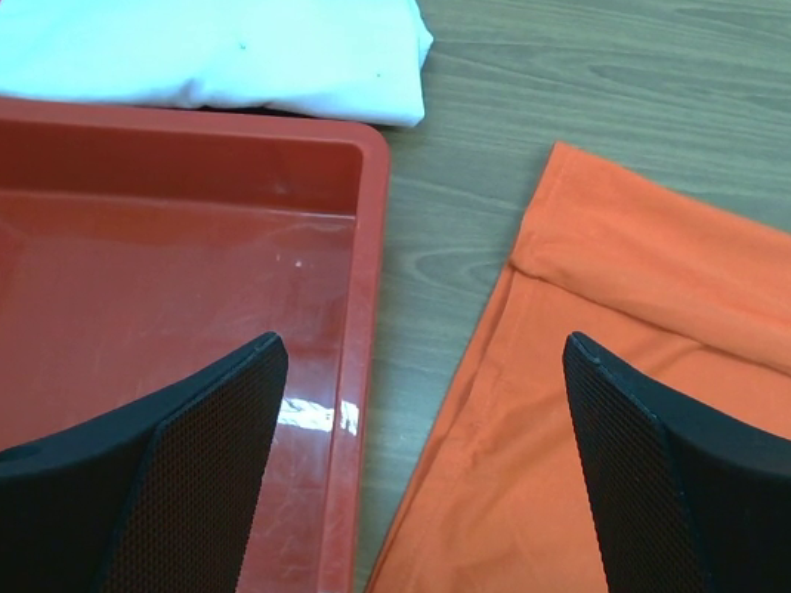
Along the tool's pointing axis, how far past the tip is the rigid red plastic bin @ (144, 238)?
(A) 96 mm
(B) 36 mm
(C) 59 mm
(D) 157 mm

(D) 157 mm

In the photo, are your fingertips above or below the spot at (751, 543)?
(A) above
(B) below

(A) above

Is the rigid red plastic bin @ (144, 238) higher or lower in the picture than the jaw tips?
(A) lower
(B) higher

(B) higher

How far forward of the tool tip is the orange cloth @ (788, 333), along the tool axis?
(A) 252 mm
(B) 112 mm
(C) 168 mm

(B) 112 mm

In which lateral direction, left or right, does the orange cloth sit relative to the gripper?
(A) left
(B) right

(B) right

